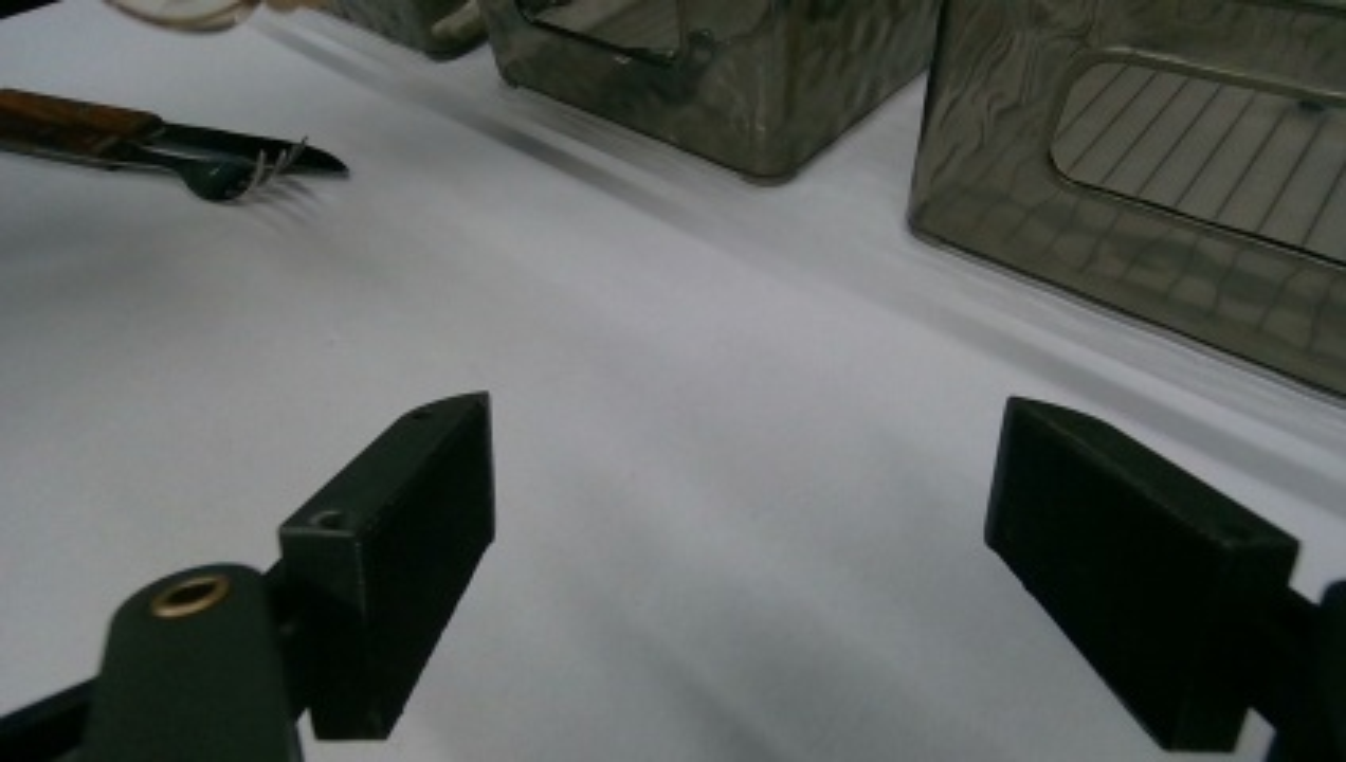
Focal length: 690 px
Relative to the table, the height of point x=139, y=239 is 0 inches.
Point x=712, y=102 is 1 inch above the table.
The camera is 5 inches above the table.
